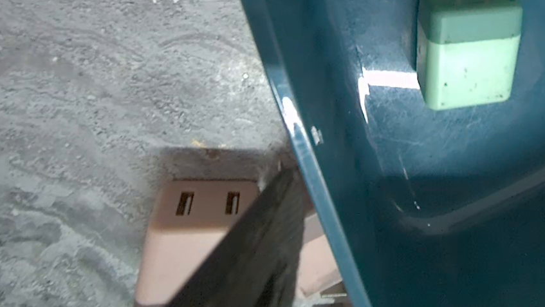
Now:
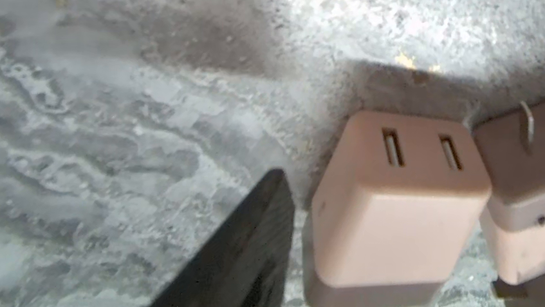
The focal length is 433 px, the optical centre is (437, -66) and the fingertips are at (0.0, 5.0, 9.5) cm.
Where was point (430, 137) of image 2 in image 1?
[220, 194]
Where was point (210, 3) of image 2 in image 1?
[50, 125]
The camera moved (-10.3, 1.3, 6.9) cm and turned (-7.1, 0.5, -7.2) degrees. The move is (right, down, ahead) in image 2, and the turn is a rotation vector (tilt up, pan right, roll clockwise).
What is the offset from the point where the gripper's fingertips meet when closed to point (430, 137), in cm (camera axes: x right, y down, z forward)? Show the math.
Match in image 1: (220, 194)
Lens distortion: small
Without the rotation = (220, 194) rotated by (7.1, -0.5, 7.2) degrees = (202, 100)
Parallax in x = 202 - 430 = -228 px
Pixels from centre = 202 - 437 = -235 px
Depth = (focal length * move right - pixels from centre * move ahead) / parallax = (433 * (-10.3) - (-235) * 6.9) / (-228) = (-4459.9 - (-1621.5)) / (-228) = -2838.4 / (-228) = 12.4 cm
Right of the camera ≈ -0.2 cm
Down from the camera ≈ 5.5 cm
From the fingertips = (right, down, depth) - fingertips = (-0.2, 5.5, 12.4) - (0.0, 5.0, 9.5) = (-0.2, 0.5, 2.9) cm
Between the fingers? no
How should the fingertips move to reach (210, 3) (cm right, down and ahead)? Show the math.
Match in image 1: (50, 125)
Lens distortion: small
Without the rotation = (50, 125) rotated by (7.1, -0.5, 7.2) degrees = (41, 18)
Parallax in x = 41 - 210 = -169 px
Pixels from centre = 41 - 437 = -396 px
Depth = (focal length * move right - pixels from centre * move ahead) / parallax = (433 * (-10.3) - (-396) * 6.9) / (-169) = (-4459.9 - (-2732.4)) / (-169) = -1727.5 / (-169) = 10.2 cm
Right of the camera = (x - centre x) * depth / focal length = (210 - 437) * 10.2 / 433 = -5.3 cm
Down from the camera = (y - centre y) * depth / focal length = (3 - (-66)) * 10.2 / 433 = 1.6 cm
From the fingertips = (right, down, depth) - fingertips = (-5.3, 1.6, 10.2) - (0.0, 5.0, 9.5) = (-5.3, -3.4, 0.7) cm
Between the fingers? no
